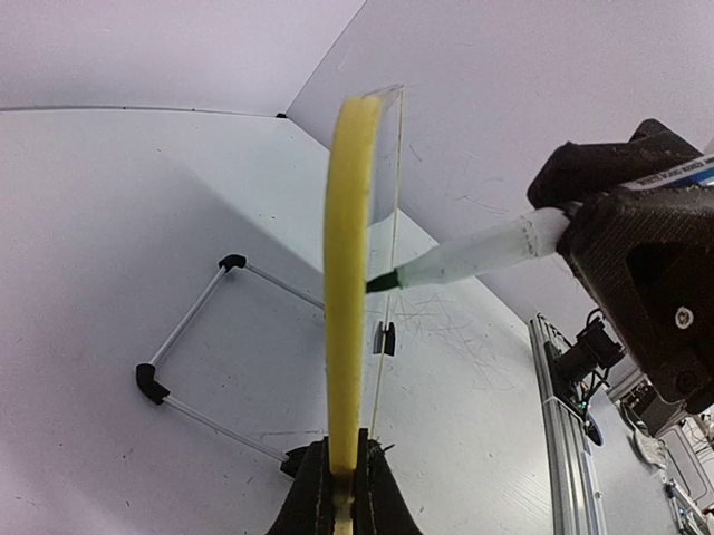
(1) Compute the depth of pixel (190, 381) in camera coordinates.
Solution: From the lens, pixel (190, 381) is about 214mm away.
(2) Pixel (193, 386) from the marker @ (480, 251), distance?
Solution: distance from pixel (193, 386) to the marker @ (480, 251) is roughly 203mm
(3) If you measured straight from pixel (89, 375) to pixel (190, 381) with a ruler, what would you get?
Solution: The Euclidean distance from pixel (89, 375) to pixel (190, 381) measures 64mm.
